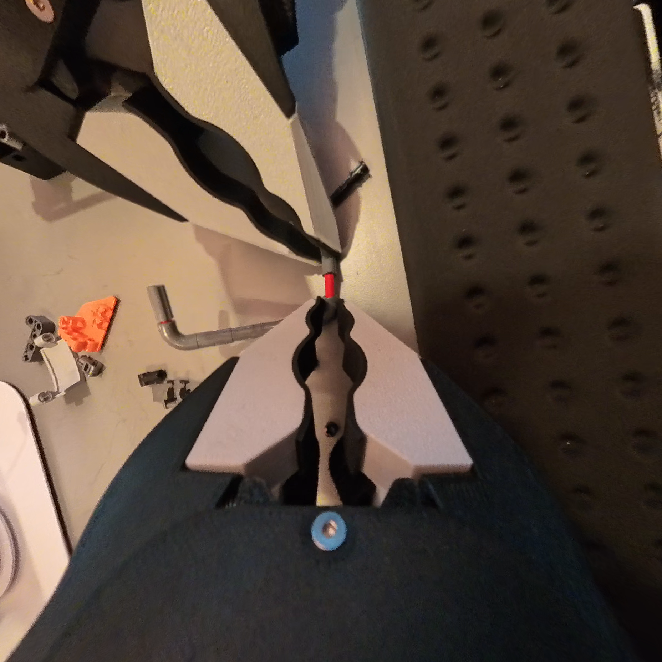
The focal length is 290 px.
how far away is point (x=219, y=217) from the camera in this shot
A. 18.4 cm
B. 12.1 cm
B

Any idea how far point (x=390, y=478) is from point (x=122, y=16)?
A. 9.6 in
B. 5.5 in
B

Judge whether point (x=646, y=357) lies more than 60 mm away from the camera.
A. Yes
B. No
A

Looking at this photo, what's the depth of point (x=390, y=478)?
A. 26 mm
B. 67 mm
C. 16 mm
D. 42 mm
B

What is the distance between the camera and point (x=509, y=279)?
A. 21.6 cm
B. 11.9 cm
B

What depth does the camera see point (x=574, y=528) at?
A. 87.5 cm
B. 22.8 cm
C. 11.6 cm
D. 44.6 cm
C

